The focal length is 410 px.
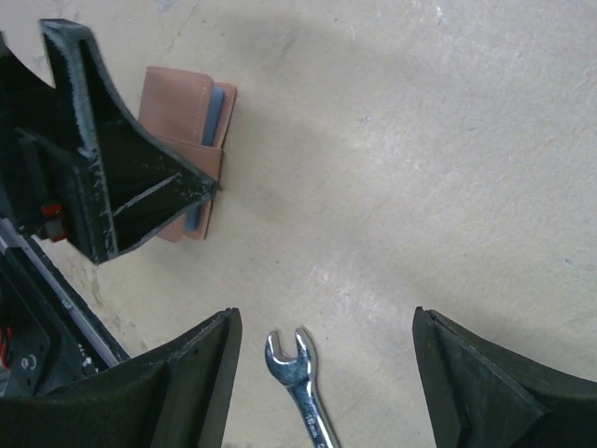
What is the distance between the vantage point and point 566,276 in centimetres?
16.0

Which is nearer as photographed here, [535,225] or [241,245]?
[535,225]

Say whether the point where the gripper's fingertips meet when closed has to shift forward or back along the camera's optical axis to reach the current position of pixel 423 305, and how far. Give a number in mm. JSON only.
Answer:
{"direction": "forward", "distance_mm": 50}

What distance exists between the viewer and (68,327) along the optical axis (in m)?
0.37

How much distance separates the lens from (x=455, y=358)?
0.318 feet

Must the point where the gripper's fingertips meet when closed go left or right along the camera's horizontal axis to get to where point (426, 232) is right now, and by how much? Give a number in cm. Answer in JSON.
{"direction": "right", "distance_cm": 5.3}

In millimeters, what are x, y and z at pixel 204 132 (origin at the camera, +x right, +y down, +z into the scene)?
(-59, -59, 265)

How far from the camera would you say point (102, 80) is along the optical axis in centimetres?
16.9

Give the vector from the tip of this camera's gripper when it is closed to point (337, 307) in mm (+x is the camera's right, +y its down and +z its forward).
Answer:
(11, 8, 77)

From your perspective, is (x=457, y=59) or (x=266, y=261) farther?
(x=266, y=261)

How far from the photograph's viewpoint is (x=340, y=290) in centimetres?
22.1

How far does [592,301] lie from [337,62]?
0.17 meters

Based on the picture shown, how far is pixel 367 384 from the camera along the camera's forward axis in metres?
0.21

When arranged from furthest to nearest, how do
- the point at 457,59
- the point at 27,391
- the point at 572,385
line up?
the point at 27,391, the point at 457,59, the point at 572,385

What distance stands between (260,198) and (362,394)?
128mm

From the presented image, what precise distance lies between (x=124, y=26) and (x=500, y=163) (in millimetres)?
308

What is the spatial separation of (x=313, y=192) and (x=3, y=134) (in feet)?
0.47

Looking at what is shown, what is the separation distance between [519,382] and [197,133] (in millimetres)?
236

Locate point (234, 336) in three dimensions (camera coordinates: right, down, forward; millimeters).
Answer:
(-21, 38, 137)

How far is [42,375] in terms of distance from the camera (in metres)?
0.38

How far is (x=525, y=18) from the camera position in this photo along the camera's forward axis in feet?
0.56

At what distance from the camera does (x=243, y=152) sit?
262mm

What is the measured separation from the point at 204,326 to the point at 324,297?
11.3 cm

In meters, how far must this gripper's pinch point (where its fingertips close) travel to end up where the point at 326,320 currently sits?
0.08

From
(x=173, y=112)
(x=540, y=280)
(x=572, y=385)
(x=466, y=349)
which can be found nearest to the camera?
(x=572, y=385)

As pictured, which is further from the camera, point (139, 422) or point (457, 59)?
point (457, 59)

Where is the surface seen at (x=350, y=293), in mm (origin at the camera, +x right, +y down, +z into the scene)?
(28, 38, 218)
